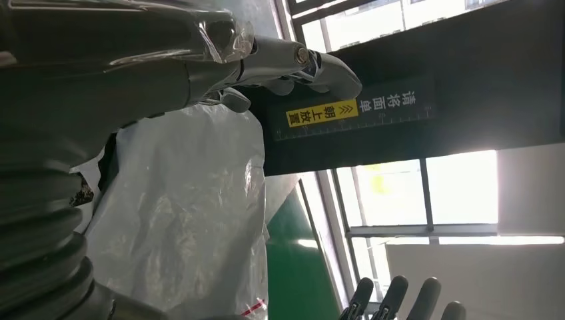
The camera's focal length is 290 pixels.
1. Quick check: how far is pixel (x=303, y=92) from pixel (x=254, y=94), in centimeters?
6.2 cm
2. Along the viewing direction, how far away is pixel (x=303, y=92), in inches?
12.5 in
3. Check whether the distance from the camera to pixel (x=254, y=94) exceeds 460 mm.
no
